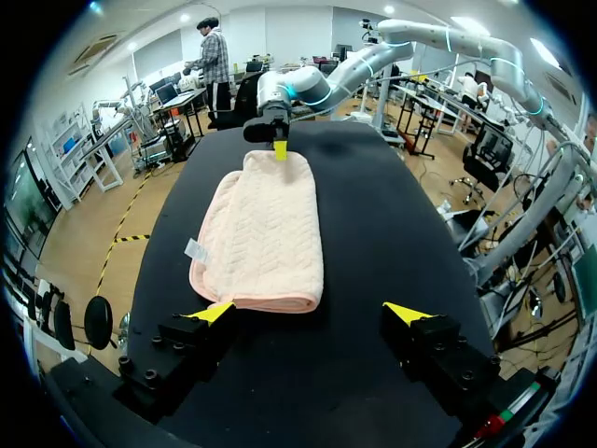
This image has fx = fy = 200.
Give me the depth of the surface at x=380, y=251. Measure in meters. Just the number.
0.336
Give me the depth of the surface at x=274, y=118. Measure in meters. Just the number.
0.396
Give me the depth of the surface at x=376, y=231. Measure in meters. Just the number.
0.363
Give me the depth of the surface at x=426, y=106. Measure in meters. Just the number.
1.478
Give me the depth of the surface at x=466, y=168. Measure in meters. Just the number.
1.265
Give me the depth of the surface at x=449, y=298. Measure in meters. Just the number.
0.274
